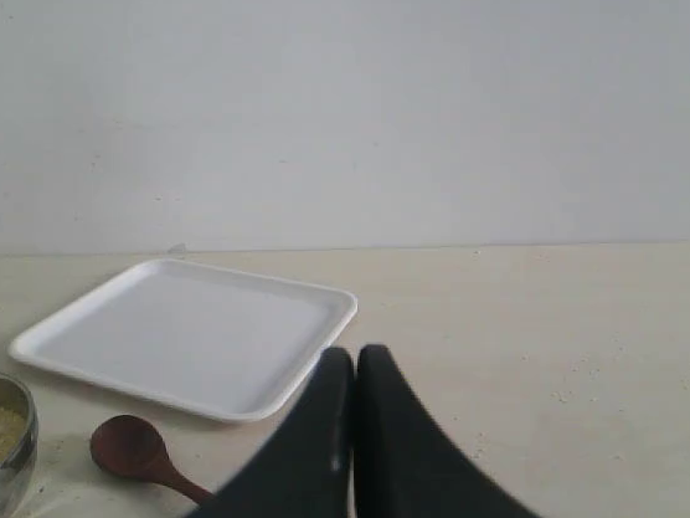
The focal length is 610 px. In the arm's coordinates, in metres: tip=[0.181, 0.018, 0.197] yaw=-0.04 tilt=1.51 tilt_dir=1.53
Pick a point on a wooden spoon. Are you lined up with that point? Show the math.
Wooden spoon: at (129, 447)
Spot straight below the gripper: below the image
Gap right in the image ≈ -0.159 m
Gap up in the image ≈ 0.216 m
Image right, in the arm's axes = (cos(yaw), sin(yaw)) = (cos(-0.04), sin(-0.04)) = (0.999, -0.040)
Image up, in the arm's axes = (-sin(yaw), cos(yaw)) = (0.040, 0.999)
Move = gap right × image right + gap up × image up = -0.159 × (0.999, -0.040) + 0.216 × (0.040, 0.999) = (-0.150, 0.222) m
Goal = tip + move = (0.181, 0.018) + (-0.150, 0.222) = (0.031, 0.240) m
Distance to move = √((-0.150)² + 0.222²) = 0.268 m
Lined up (within 0.02 m)? 0.268 ≥ 0.02, so no
